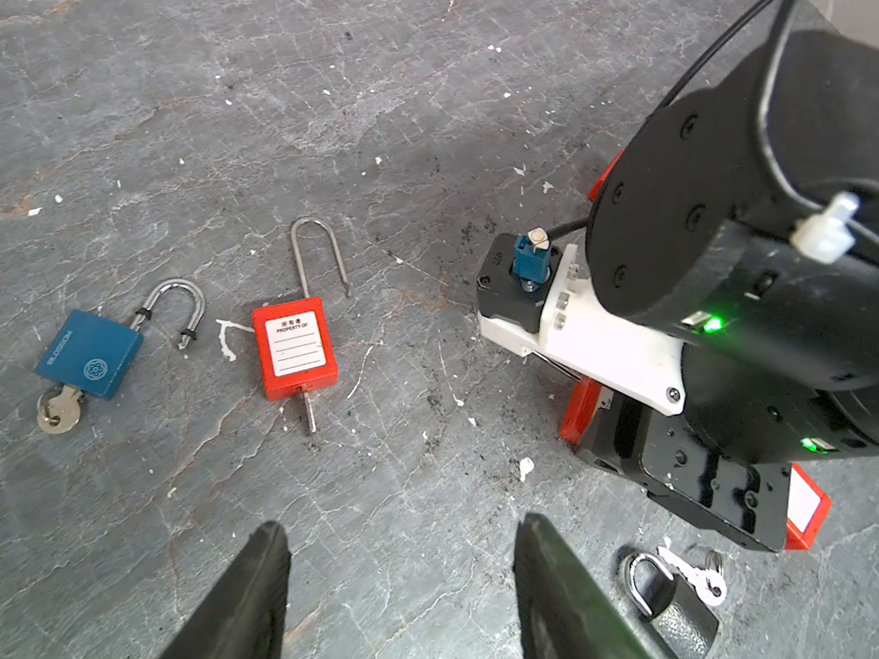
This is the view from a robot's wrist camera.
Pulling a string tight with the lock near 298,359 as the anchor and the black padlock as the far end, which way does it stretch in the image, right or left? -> right
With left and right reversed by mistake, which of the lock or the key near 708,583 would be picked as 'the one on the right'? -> the lock
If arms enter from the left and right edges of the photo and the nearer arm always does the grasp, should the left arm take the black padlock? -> no
